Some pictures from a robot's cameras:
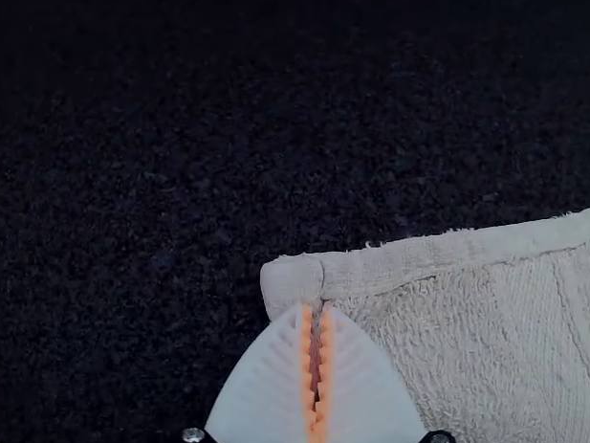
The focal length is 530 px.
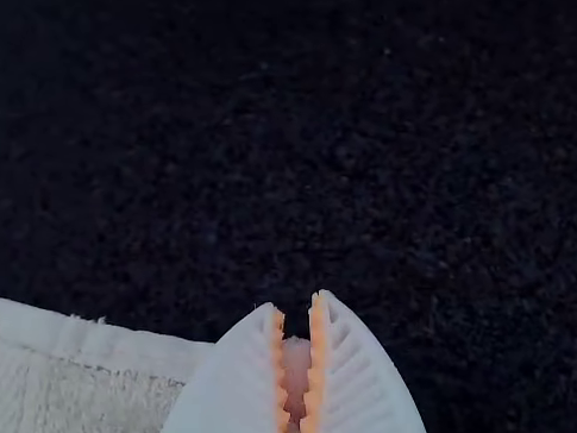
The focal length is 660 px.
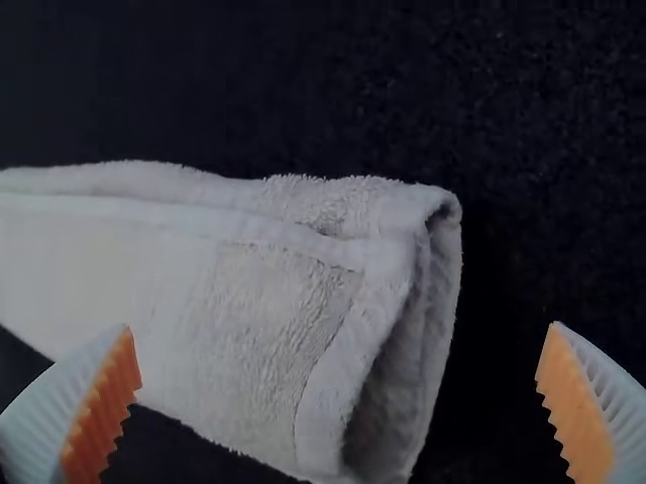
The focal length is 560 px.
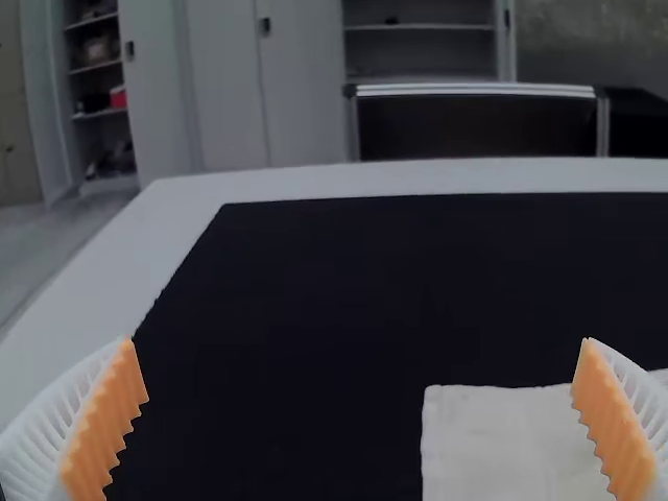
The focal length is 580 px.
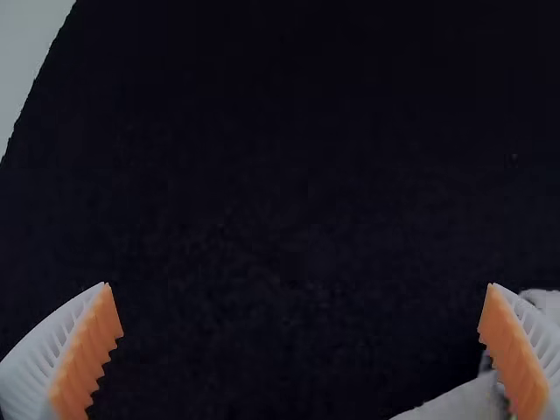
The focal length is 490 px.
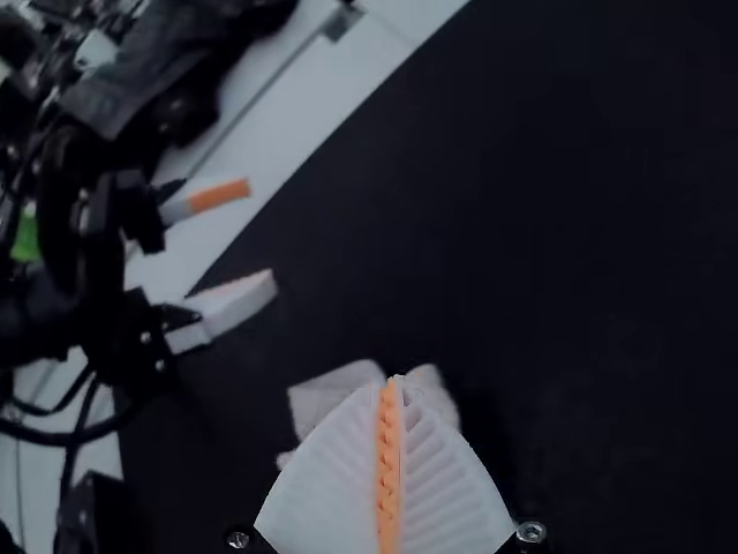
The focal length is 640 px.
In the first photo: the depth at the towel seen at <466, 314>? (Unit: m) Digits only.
0.108
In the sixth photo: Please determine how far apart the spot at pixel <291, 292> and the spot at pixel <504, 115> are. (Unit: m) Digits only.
0.204
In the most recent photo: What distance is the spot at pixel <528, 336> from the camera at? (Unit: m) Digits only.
0.331
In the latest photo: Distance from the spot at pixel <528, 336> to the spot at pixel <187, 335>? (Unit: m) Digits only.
0.175
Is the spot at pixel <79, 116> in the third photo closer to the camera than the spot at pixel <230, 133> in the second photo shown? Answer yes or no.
no
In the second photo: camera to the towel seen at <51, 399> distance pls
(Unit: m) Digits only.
0.126
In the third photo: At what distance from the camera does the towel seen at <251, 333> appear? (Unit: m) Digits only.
0.144
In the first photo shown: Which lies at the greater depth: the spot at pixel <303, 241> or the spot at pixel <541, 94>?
spot at pixel <541, 94>
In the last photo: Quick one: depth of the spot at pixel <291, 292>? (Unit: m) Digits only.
0.478
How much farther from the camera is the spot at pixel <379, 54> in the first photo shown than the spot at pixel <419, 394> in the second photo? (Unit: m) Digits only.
0.046
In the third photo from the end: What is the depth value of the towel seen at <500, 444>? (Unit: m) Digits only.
0.381
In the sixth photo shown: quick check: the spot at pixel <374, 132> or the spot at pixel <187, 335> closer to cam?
spot at pixel <187, 335>
